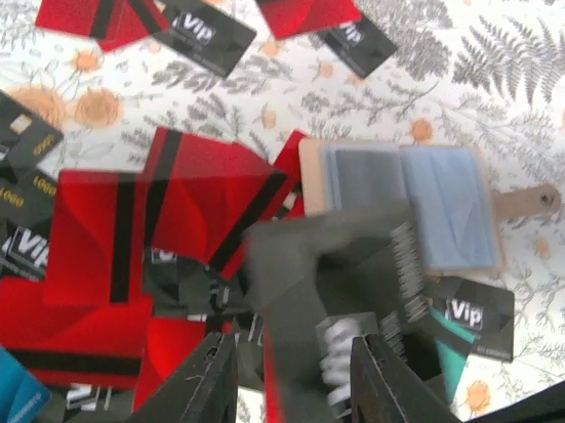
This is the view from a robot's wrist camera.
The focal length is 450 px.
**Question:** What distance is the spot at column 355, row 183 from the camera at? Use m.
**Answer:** around 0.321 m

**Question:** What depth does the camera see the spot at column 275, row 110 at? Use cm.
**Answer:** around 33.4 cm

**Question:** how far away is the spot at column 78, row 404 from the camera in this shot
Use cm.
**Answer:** around 25.0 cm

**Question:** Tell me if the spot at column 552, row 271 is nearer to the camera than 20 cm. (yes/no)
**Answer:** no

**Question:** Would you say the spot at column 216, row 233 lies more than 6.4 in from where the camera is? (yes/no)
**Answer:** yes

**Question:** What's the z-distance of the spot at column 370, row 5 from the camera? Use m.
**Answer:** around 0.386 m

